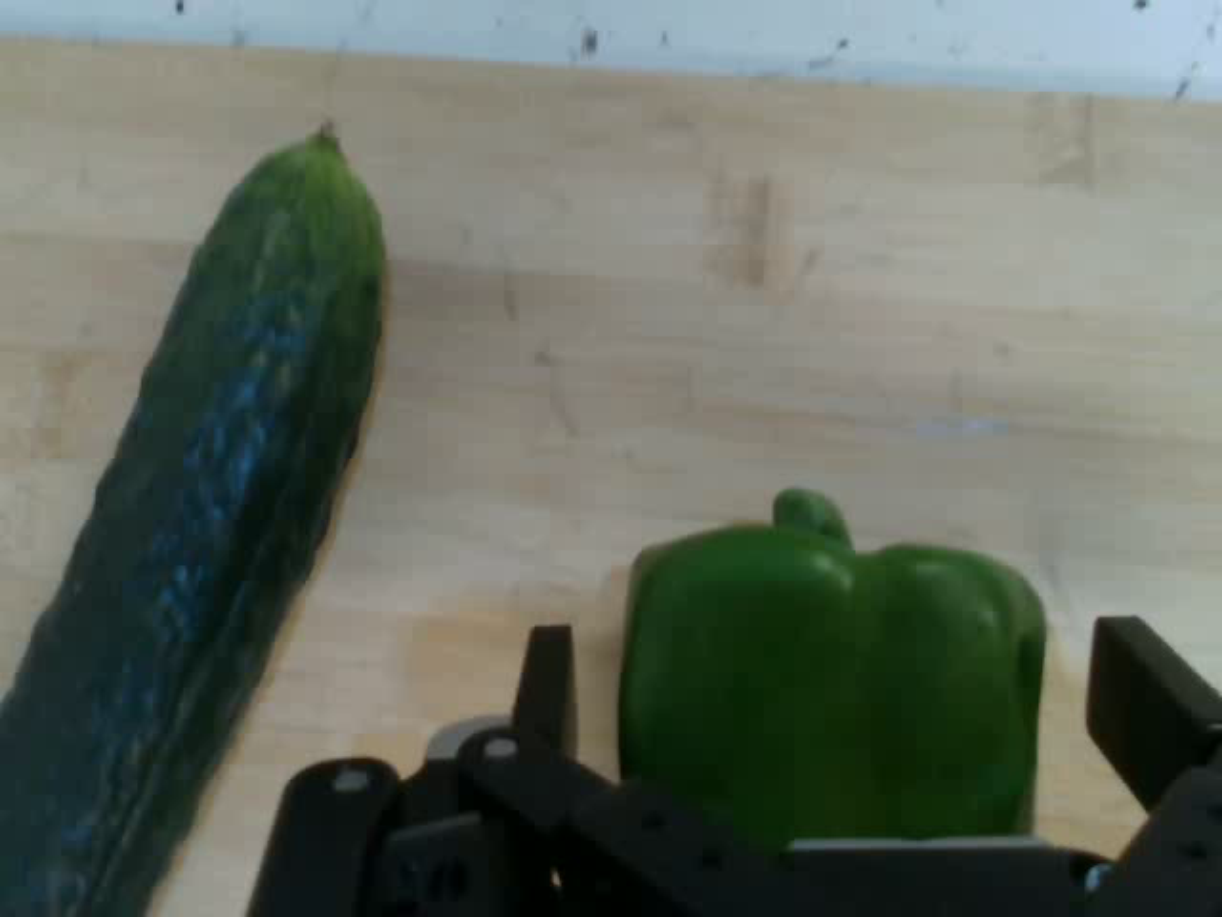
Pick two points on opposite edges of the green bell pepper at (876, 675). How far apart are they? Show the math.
Real size ≈ 5.9 cm
Edges: (624, 658), (1039, 687)
Size in pixels = sqrt((1039 - 624)^2 + (687 - 658)^2) = 416 px
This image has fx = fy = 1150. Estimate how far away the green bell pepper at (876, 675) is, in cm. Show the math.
Depth = focal length * real size / size in pixels = 1150 * 5.9 / 416 = 16.3 cm
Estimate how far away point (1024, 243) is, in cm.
24.2
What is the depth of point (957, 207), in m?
0.24
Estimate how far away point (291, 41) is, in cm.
27.7
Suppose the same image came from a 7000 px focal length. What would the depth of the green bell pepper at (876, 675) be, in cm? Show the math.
Depth = focal length * real size / size in pixels = 7000 * 5.9 / 416 = 99.3 cm
